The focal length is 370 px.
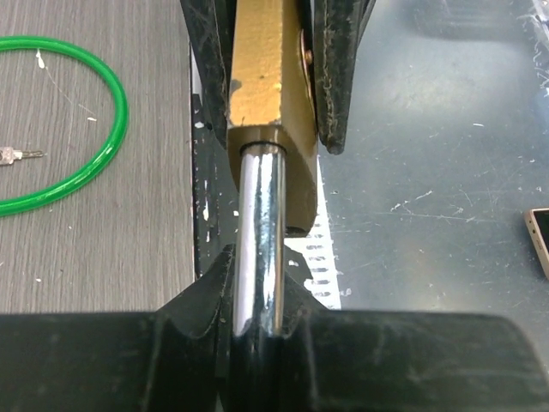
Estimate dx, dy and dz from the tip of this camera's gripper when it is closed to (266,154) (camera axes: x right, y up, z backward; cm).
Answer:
(1.1, 2.8, 8.4)

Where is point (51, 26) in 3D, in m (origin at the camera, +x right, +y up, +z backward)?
(-0.237, 0.191, -0.377)

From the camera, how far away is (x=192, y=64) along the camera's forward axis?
400 millimetres

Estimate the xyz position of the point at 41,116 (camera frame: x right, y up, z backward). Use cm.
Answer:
(-22.3, 8.6, -34.0)

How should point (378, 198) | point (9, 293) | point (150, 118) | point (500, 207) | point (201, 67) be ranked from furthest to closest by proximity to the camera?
1. point (500, 207)
2. point (378, 198)
3. point (150, 118)
4. point (9, 293)
5. point (201, 67)

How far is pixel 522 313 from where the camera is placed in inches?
15.01

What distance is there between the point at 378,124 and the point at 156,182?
25.2 centimetres

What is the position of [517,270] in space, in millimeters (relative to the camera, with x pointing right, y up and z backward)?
(252, -67, -398)

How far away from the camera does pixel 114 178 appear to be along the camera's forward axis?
336 mm

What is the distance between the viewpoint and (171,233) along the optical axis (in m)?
0.33

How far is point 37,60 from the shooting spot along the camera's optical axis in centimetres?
35.9

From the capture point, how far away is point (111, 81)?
1.178 feet

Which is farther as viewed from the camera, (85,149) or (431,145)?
(431,145)

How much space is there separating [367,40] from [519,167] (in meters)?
0.24

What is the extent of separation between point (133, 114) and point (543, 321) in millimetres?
459

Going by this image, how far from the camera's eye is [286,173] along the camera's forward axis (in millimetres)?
67

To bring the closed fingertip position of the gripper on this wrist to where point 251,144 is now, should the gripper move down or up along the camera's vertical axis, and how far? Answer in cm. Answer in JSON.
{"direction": "up", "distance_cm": 3.0}

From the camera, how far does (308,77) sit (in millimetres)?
79

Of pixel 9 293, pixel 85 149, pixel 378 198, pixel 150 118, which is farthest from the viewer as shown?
pixel 378 198

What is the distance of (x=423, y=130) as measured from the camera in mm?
437

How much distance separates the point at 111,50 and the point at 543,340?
0.53 metres

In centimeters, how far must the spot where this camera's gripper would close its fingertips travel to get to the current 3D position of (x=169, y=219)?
20.4

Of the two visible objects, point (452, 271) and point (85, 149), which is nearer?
point (85, 149)

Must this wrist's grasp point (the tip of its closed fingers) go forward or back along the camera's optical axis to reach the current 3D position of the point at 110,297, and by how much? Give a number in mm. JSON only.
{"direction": "forward", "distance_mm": 151}

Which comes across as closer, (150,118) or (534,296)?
(150,118)

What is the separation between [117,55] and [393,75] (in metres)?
0.32

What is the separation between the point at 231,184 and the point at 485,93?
35.2cm
